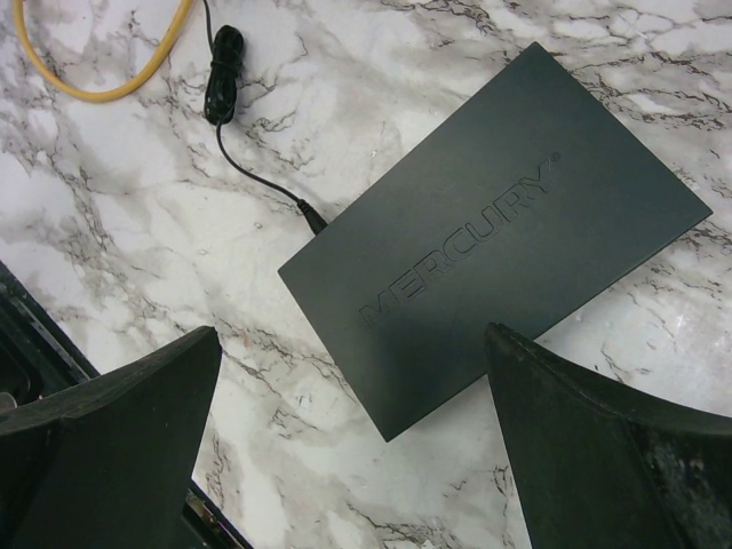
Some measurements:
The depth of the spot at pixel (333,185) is 249 millimetres.
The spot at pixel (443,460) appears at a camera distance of 215 millimetres.
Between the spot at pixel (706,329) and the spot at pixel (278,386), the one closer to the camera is the spot at pixel (706,329).
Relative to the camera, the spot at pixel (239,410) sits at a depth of 260 millimetres.
